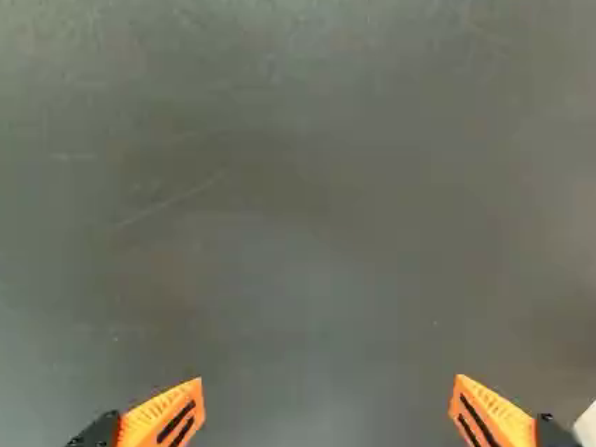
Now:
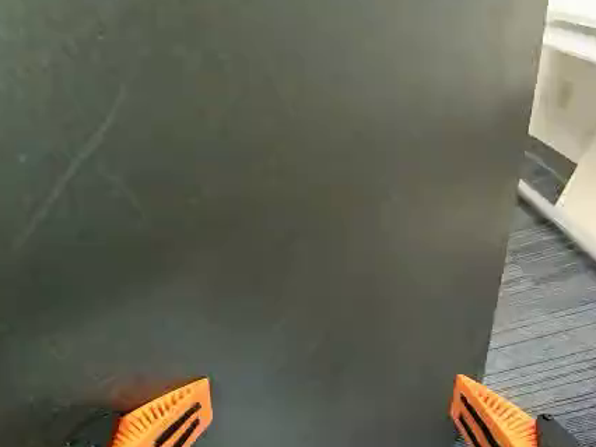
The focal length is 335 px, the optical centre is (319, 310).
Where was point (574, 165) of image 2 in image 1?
hidden
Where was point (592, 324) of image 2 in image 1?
hidden
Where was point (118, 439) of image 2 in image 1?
moved
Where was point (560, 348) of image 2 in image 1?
hidden
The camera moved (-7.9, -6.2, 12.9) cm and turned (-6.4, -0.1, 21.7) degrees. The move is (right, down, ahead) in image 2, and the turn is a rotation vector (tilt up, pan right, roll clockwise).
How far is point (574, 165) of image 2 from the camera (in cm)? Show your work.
Same point in image 1: hidden, so can't triangulate
Depth ≈ 147.5 cm
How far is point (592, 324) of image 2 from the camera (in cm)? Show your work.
Same point in image 1: hidden, so can't triangulate
Depth ≈ 109.0 cm
